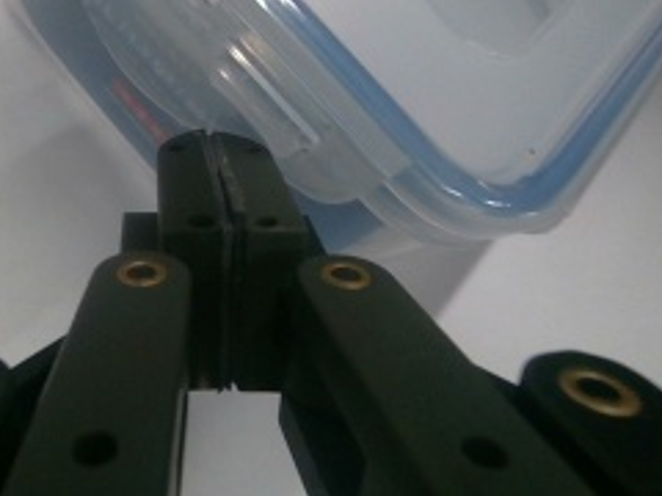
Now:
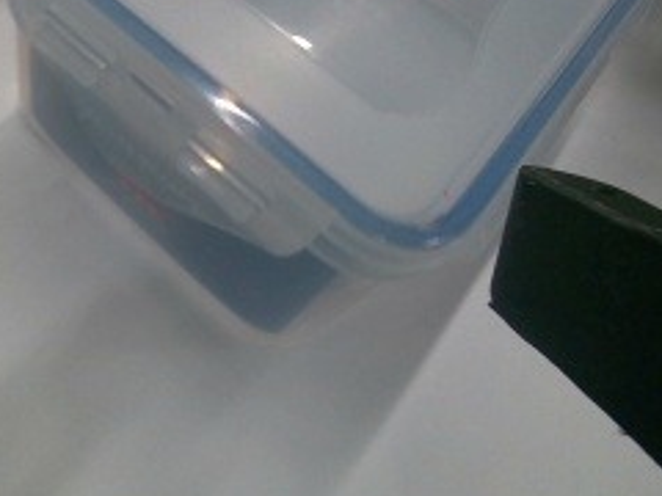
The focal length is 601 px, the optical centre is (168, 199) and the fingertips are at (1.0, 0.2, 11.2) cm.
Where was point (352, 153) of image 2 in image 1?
[426, 89]
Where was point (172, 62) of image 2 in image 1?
out of view
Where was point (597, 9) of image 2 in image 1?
out of view
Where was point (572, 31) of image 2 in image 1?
out of view
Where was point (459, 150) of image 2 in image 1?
[547, 100]
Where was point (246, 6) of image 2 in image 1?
out of view
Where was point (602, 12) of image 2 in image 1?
out of view
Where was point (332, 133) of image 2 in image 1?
[407, 59]
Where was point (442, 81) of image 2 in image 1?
[529, 17]
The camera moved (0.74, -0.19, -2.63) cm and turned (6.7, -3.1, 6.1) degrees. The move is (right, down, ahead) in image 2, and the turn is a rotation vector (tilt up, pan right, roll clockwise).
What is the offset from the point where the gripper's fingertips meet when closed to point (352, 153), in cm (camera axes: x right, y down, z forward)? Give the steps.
In image 1: (426, 89)
Lens distortion: small
Corrected for the turn = (426, 89) rotated by (-6.7, 3.1, -6.1) degrees = (451, 130)
Disparity in x = 451 - 352 = 99 px
Pixels from centre = 451 - 168 = 283 px
Depth = (focal length × move right - pixels from centre × move ahead) / disparity = (601 × 0.74 - 283 × (-2.63)) / 99 = (444.74 - (-744.29)) / 99 = 1189.03 / 99 = 12.0 cm
Right of the camera = (x - centre x) × depth / focal length = (352 - 168) × 12.0 / 601 = 3.7 cm
Down from the camera = (y - centre y) × depth / focal length = (153 - 199) × 12.0 / 601 = -0.9 cm
From the fingertips = (right, down, depth) - fingertips = (3.7, -0.9, 12.0) - (1.0, 0.2, 11.2) = (2.7, -1.1, 0.8) cm
Between the fingers? maybe
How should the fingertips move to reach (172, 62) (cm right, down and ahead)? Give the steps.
In image 1: out of view, so can't triangulate
Depth by eye ≈ 12.1 cm
Right of the camera = (x - centre x) × depth / focal length = (172 - 168) × 12.1 / 601 = 0.1 cm
Down from the camera = (y - centre y) × depth / focal length = (62 - 199) × 12.1 / 601 = -2.8 cm
From the fingertips = (right, down, depth) - fingertips = (0.1, -2.8, 12.1) - (1.0, 0.2, 11.2) = (-0.9, -3.0, 0.9) cm
Between the fingers? no
